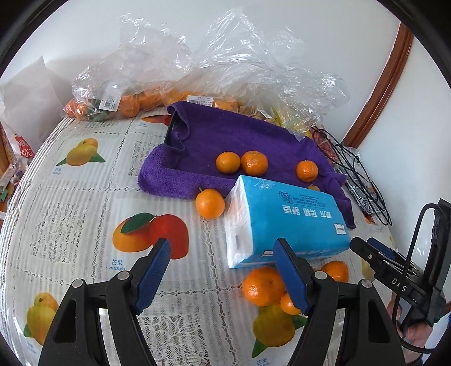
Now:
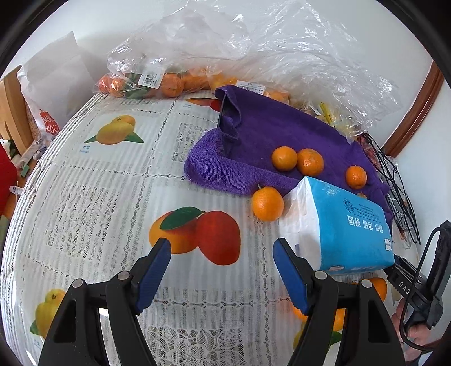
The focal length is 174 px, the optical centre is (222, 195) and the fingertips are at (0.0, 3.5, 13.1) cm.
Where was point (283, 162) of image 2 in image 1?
[225, 166]
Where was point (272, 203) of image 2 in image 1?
[213, 203]
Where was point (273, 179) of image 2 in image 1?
[212, 182]
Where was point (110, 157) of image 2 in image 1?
[79, 177]
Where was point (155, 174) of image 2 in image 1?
[115, 189]
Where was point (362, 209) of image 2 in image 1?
[303, 198]
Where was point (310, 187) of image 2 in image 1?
[243, 185]
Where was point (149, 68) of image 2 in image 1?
[108, 93]
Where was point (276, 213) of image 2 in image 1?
[217, 211]
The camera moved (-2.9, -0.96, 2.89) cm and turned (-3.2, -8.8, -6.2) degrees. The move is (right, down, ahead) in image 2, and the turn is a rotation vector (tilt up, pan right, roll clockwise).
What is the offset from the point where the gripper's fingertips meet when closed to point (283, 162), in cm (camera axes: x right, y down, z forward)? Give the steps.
Same point in image 1: (225, 166)
Lens distortion: too large to triangulate
Depth by eye ≈ 19.8 cm
Right of the camera ≈ 7.4 cm
Down from the camera ≈ -4.0 cm
From the fingertips = (right, down, depth) - fingertips = (7.4, -4.0, 19.8) - (0.0, 3.5, 13.1) = (7.4, -7.5, 6.7) cm
Is that point where the fingertips would close? no
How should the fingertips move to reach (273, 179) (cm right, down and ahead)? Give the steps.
Same point in image 1: (212, 182)
Lens distortion: too large to triangulate
Depth by eye ≈ 16.2 cm
Right of the camera ≈ 4.9 cm
Down from the camera ≈ -1.5 cm
From the fingertips = (right, down, depth) - fingertips = (4.9, -1.5, 16.2) - (0.0, 3.5, 13.1) = (4.9, -5.0, 3.1) cm
Is that point where the fingertips would close? no
